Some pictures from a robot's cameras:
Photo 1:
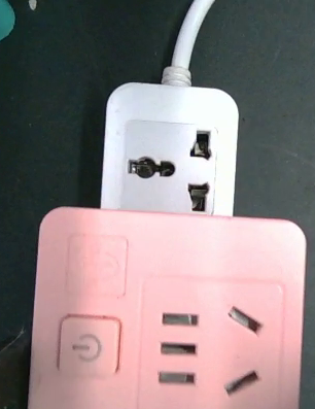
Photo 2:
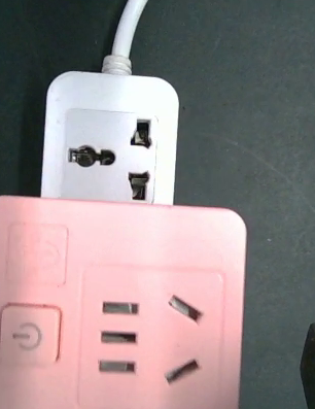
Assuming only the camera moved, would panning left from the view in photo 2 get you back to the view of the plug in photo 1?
yes

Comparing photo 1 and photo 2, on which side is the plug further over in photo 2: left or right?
left

